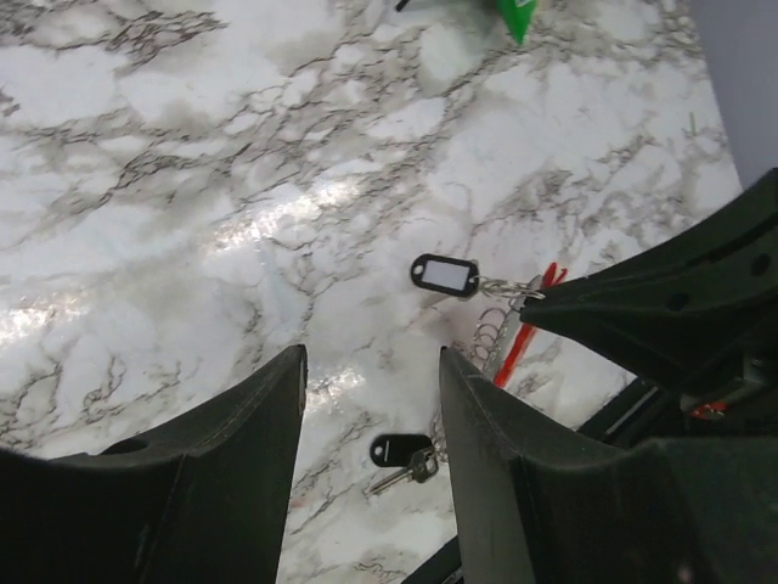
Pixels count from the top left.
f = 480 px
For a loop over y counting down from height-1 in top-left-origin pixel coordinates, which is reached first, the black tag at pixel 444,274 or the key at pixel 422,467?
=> the key
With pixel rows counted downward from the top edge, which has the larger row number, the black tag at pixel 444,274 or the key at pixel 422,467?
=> the key
